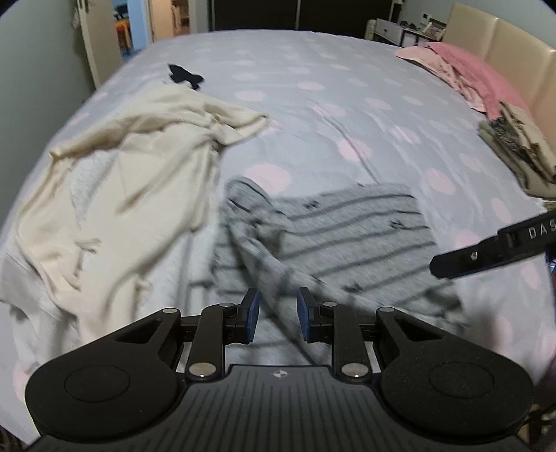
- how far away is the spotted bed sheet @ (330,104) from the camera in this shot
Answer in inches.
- 22.3 inches
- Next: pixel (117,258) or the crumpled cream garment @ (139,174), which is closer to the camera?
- Pixel (117,258)
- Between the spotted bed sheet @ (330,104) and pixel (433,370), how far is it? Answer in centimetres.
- 62.2 centimetres
